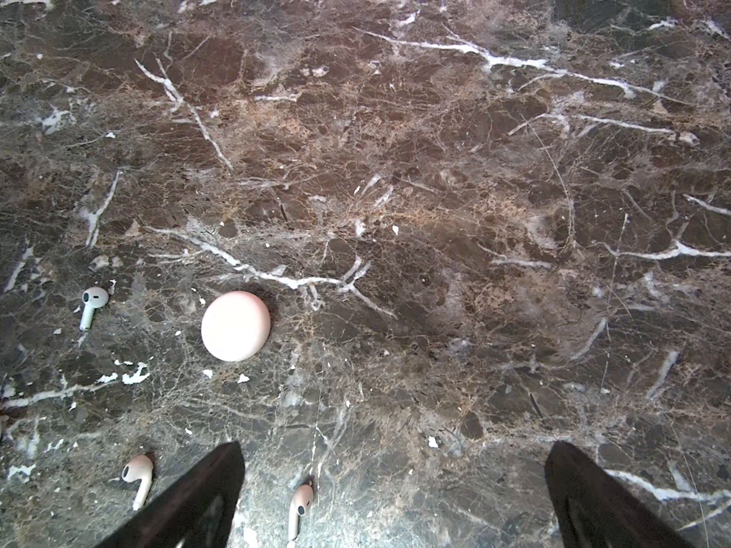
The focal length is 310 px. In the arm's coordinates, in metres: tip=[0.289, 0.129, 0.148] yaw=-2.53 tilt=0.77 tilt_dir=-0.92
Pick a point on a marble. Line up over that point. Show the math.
Marble: at (510, 200)
Going straight down, the gripper lands at: (397, 417)
Gap right in the picture ≈ 0.100 m
Gap up in the picture ≈ 0.163 m
Picture right, in the arm's axes = (cos(yaw), sin(yaw)) = (cos(-2.53), sin(-2.53)) = (-0.819, -0.574)
Picture up, in the arm's axes = (-sin(yaw), cos(yaw)) = (0.574, -0.819)
Move = gap right * picture right + gap up * picture up = 0.100 * (-0.819, -0.574) + 0.163 * (0.574, -0.819) = (0.012, -0.191) m
Goal = tip + move = (0.289, 0.129) + (0.012, -0.191) = (0.301, -0.062) m
Length of the move = sqrt(0.012^2 + (-0.191)^2) = 0.191 m
Already lined up (within 0.02 m)? 0.191 >= 0.02, so no
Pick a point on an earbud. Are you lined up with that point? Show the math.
Earbud: at (138, 469)
Going straight down, the gripper lands at: (397, 417)
Gap right in the picture ≈ -0.182 m
Gap up in the picture ≈ -0.029 m
Picture right, in the arm's axes = (cos(yaw), sin(yaw)) = (cos(-2.53), sin(-2.53)) = (-0.819, -0.574)
Picture up, in the arm's axes = (-sin(yaw), cos(yaw)) = (0.574, -0.819)
Move = gap right * picture right + gap up * picture up = -0.182 * (-0.819, -0.574) + (-0.029) * (0.574, -0.819) = (0.132, 0.128) m
Goal = tip + move = (0.289, 0.129) + (0.132, 0.128) = (0.421, 0.257) m
Length of the move = sqrt(0.132^2 + 0.128^2) = 0.184 m
Lined up (within 0.02 m)? 0.184 >= 0.02, so no
